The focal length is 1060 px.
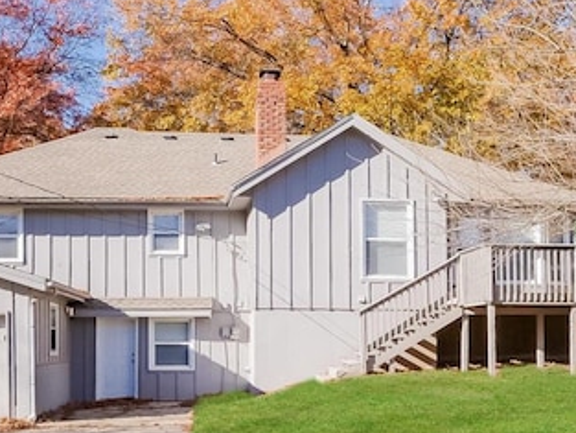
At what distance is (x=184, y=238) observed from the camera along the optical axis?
867 inches

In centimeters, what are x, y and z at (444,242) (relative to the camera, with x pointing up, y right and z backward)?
(-51, 315, -2169)

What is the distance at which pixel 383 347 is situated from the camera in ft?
66.6

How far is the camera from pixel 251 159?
24.2 meters

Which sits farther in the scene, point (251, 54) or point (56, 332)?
point (251, 54)

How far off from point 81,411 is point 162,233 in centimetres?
414

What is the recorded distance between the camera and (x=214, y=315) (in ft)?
71.4

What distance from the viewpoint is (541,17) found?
20.1 meters

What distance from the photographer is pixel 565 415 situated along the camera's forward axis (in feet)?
46.4

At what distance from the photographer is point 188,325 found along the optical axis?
21692 millimetres

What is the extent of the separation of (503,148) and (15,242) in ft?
32.9

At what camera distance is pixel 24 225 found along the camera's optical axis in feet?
71.0

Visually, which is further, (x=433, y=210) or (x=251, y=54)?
(x=251, y=54)

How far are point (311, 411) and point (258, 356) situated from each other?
5.05 m

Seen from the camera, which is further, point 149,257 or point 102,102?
point 102,102

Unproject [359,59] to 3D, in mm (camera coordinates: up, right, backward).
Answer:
(4412, 2025, -29884)

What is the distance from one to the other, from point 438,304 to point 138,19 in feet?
54.7

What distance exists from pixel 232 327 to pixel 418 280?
159 inches

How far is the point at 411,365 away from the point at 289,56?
42.4 ft

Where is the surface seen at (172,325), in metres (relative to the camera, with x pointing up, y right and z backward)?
(-2.20, -2.36, -21.69)

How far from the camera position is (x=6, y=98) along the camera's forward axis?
29.7 m
